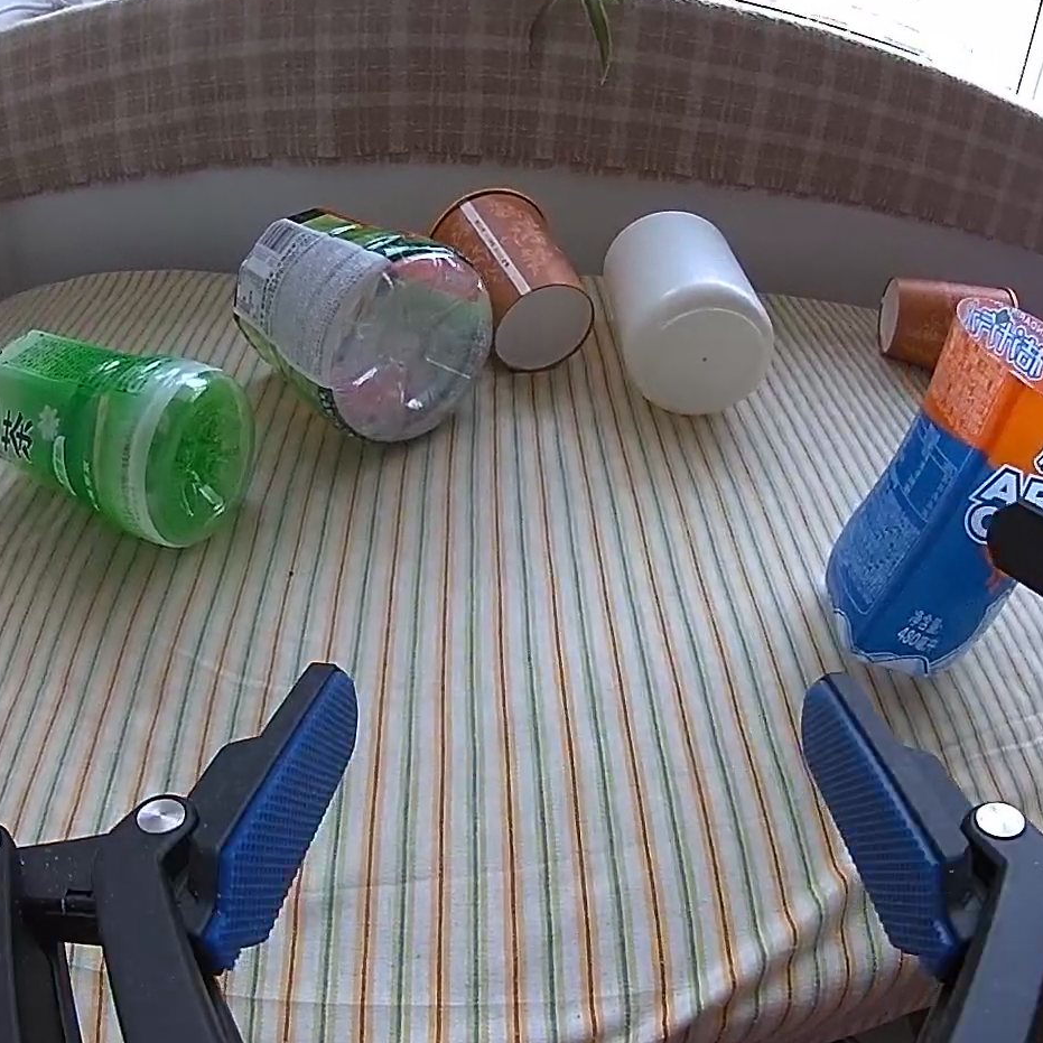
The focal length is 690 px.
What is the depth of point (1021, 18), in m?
0.943
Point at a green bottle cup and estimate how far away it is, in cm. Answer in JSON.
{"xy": [123, 438], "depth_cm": 18.2}
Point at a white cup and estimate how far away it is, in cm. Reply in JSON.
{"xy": [689, 315], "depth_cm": 28.3}
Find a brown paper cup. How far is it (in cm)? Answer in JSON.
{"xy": [515, 281], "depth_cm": 29.7}
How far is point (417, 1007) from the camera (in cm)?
12.9
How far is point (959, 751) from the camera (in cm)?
20.1
